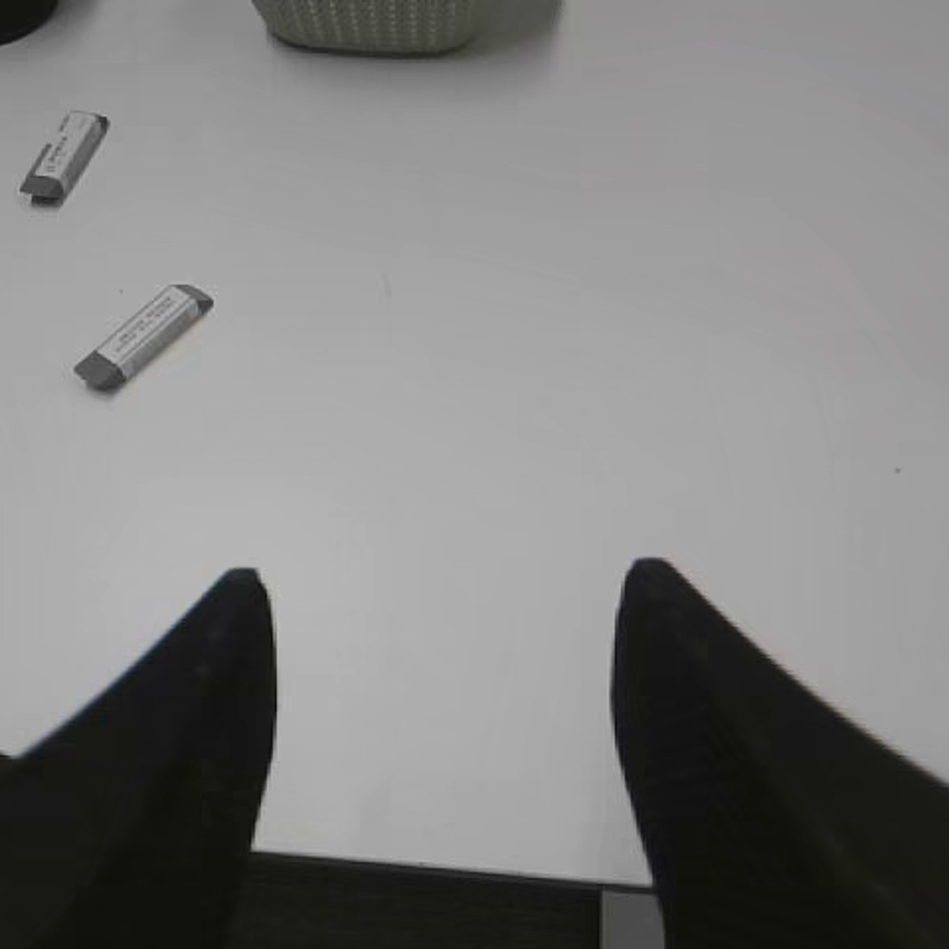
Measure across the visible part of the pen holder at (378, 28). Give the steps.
True size ~ 10.8 cm
Edges: (269, 27), (479, 27)
Apparent size = 479 - 269 = 210 px
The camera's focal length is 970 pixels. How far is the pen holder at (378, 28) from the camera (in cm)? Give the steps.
Distance from the camera = focal length * true size / apparent size = 970 * 10.8 / 210 = 49.9 cm
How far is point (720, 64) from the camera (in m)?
0.51
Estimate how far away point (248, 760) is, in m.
0.10
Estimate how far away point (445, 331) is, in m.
0.42
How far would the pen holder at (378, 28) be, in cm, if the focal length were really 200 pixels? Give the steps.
Distance from the camera = focal length * true size / apparent size = 200 * 10.8 / 210 = 10.3 cm
